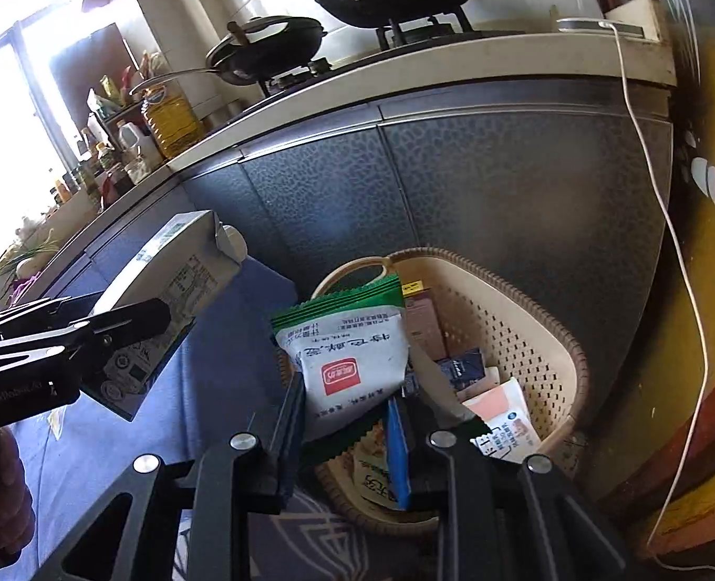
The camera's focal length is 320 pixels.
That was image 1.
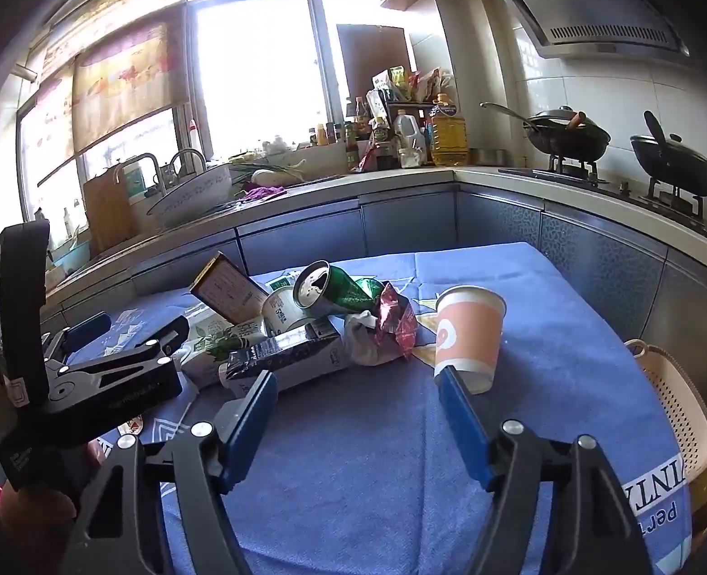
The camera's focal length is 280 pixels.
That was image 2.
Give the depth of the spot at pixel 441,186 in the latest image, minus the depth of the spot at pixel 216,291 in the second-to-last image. 743 millimetres.
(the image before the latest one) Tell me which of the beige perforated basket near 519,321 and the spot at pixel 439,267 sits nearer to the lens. The beige perforated basket near 519,321.
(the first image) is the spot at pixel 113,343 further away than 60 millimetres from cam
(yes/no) Yes.
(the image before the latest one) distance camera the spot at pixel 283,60 Approx. 634 millimetres.
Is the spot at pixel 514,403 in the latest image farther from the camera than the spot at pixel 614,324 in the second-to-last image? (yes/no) No.
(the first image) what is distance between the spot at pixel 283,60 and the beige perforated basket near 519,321 Approx. 768 millimetres.
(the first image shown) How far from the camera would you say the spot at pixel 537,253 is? Approx. 393 millimetres.
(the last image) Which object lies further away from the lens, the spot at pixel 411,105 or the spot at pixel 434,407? The spot at pixel 411,105.
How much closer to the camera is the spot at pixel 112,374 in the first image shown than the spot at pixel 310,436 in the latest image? 101 millimetres.
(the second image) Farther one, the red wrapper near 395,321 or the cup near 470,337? The red wrapper.
